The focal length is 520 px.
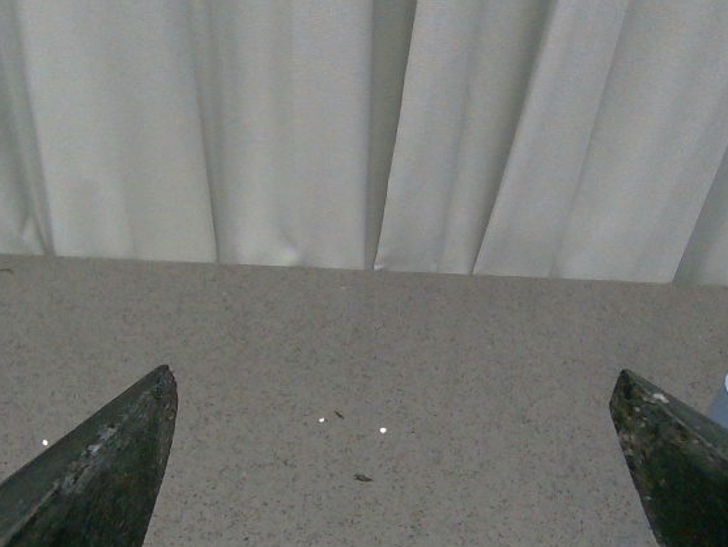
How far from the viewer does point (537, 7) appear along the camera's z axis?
1.707 feet

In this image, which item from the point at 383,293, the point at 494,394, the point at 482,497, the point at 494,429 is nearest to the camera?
the point at 482,497

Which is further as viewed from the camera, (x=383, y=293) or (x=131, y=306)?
(x=383, y=293)

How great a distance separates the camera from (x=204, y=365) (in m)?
0.49

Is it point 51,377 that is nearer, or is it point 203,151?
point 51,377

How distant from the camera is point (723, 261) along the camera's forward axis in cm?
69.0

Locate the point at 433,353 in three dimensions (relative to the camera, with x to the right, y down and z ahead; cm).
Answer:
(7.1, 8.3, 53.8)

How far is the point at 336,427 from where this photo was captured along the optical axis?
0.44m

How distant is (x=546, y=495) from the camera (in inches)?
15.89

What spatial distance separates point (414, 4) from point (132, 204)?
38.1cm

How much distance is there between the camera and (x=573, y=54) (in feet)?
1.71

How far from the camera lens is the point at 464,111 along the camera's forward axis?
563 millimetres

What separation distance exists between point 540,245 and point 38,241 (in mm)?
625

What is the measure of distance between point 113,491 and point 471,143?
1.841 ft

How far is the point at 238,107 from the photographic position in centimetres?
55.9

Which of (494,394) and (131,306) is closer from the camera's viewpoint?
(494,394)

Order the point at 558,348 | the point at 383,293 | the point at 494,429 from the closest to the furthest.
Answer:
the point at 494,429, the point at 558,348, the point at 383,293

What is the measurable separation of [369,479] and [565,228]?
40.5 centimetres

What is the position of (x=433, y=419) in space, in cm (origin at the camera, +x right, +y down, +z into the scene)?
(6.1, 12.9, 46.0)

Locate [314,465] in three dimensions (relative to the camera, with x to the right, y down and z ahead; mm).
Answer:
(-40, 152, 409)

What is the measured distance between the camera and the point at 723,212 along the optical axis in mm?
657

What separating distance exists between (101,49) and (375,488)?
48.9 cm

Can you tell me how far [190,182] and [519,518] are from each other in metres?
0.47
